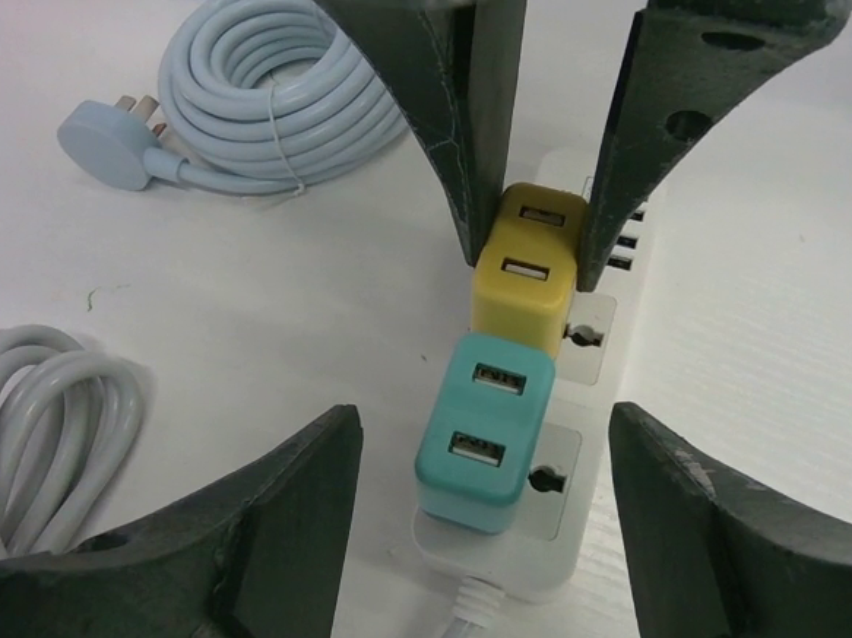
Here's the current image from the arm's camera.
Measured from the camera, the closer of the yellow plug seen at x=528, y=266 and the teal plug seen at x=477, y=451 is the teal plug.
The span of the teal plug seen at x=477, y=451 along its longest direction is 4.5 centimetres.
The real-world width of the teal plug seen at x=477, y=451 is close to 2.5 centimetres.
